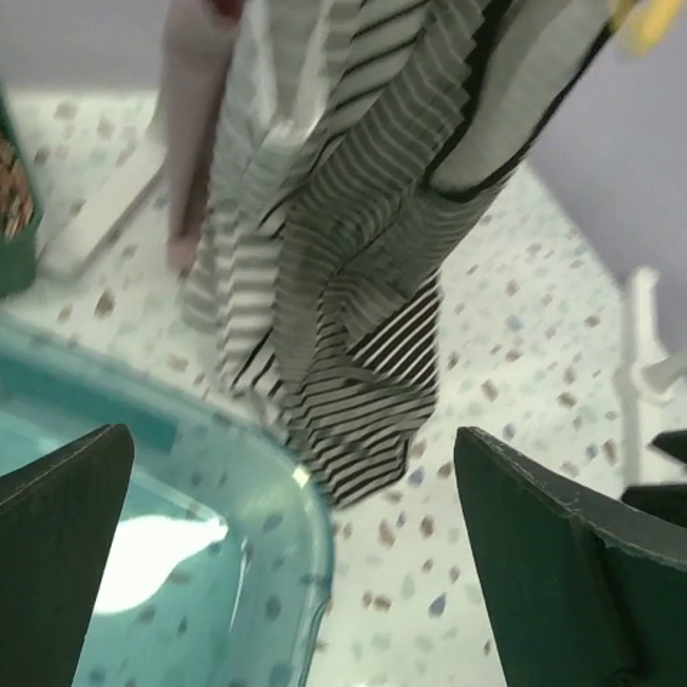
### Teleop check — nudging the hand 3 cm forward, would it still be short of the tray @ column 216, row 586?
Yes.

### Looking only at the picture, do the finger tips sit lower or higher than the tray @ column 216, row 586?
Higher.

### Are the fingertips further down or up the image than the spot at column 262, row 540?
Up.

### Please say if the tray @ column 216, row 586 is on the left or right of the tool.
Left.

